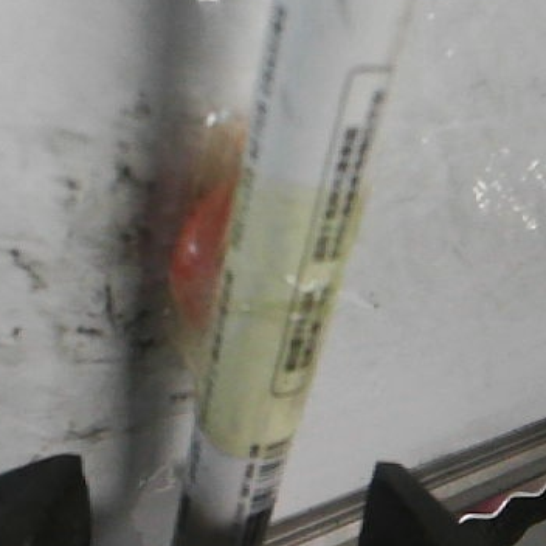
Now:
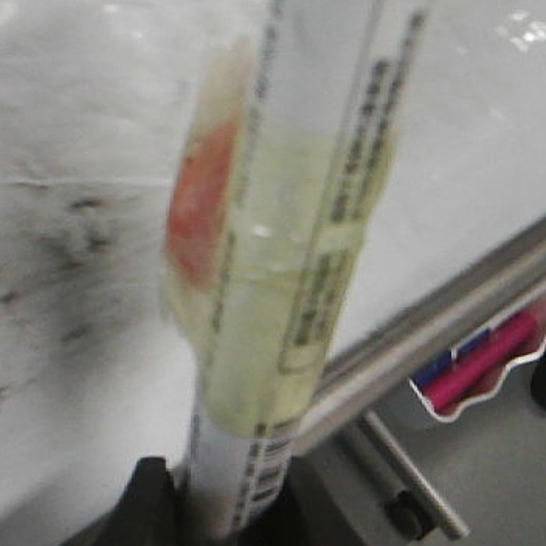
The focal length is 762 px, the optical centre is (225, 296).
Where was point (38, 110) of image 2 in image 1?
hidden
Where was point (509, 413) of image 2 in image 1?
out of view
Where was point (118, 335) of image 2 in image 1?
hidden
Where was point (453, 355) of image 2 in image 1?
hidden
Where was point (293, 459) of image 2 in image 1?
on the gripper
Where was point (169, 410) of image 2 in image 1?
hidden
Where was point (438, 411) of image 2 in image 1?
hidden
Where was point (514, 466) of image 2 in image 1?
out of view
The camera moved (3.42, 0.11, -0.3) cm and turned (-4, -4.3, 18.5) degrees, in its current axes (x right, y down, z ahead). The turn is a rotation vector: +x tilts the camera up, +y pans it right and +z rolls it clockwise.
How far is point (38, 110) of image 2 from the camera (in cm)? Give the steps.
In image 1: hidden, so can't triangulate
Depth ≈ 11.9 cm
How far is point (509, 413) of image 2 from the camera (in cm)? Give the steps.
In image 1: out of view, so can't triangulate
Depth ≈ 128.6 cm
